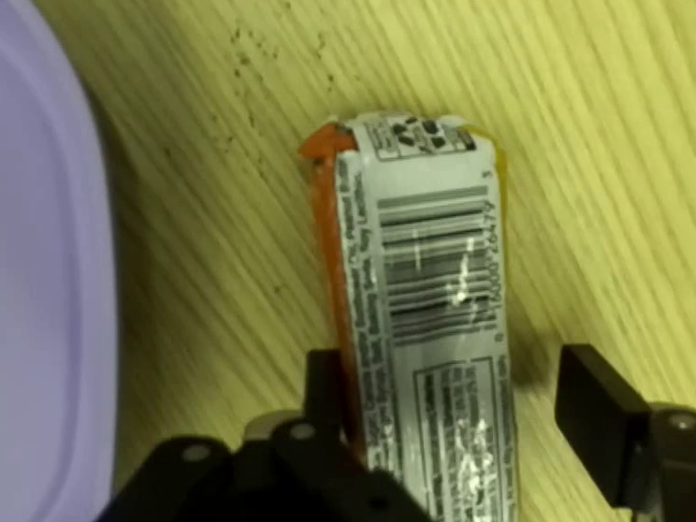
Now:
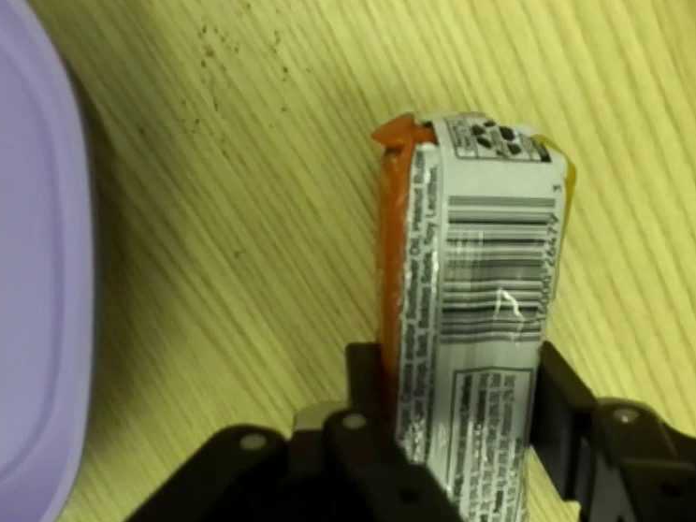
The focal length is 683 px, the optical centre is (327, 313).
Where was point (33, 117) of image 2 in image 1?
[42, 139]
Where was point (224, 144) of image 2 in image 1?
[262, 164]
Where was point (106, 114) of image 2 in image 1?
[126, 133]
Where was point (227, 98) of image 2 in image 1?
[265, 112]
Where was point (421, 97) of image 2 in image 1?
[487, 106]
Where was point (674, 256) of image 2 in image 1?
out of view
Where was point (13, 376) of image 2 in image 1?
[24, 434]
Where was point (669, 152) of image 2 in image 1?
out of view
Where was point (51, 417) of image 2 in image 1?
[68, 480]
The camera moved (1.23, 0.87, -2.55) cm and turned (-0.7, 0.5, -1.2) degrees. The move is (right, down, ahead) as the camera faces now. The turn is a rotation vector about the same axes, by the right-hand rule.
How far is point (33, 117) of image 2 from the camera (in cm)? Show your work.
Same point in image 1: (42, 139)
Lens distortion: small
With the camera's turn undone = (42, 139) rotated by (0.7, -0.5, 1.2) degrees = (38, 123)
Parallax in y = 123 - 117 = 6 px, too small to triangulate
Estimated depth ≈ 18.4 cm
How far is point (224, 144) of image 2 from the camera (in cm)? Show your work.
Same point in image 1: (262, 164)
Lens distortion: small
With the camera's turn undone = (262, 164) rotated by (0.7, -0.5, 1.2) degrees = (259, 154)
Parallax in x = 259 - 224 = 35 px
Pixels from centre = 259 - 327 = -68 px
Depth = (focal length · move right - pixels from centre · move ahead) / parallax = (683 · 1.23 - (-68) · (-2.55)) / 35 = (840.09 - 173.4) / 35 = 666.69 / 35 = 19.0 cm
